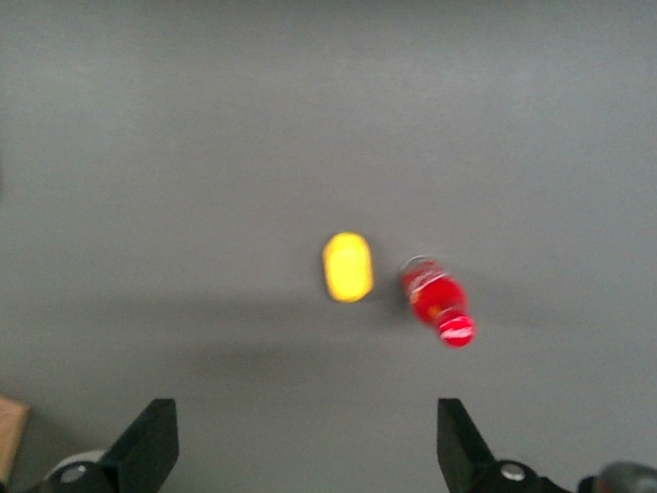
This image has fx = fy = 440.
Quick one: depth of the point at (607, 16)?
A) 67.4 centimetres B) 47.8 centimetres
B
In this picture, how far from the camera is the point at (180, 48)?
A) 49.0 centimetres B) 12.1 centimetres C) 24.4 centimetres D) 98.7 centimetres
A
What distance separates the point at (544, 195) from the camera?
A) 16.6 centimetres B) 51.2 centimetres C) 29.1 centimetres
B
